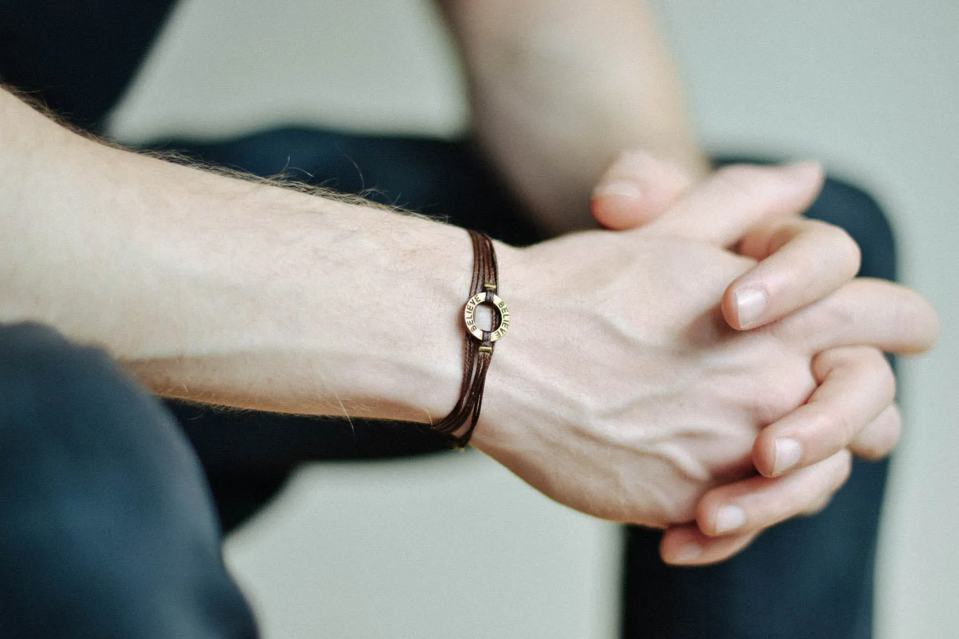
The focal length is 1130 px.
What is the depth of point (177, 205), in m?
0.300
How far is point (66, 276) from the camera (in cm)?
28.2
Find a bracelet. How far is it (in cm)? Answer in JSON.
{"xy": [475, 344], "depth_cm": 32.0}
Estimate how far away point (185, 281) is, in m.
0.295
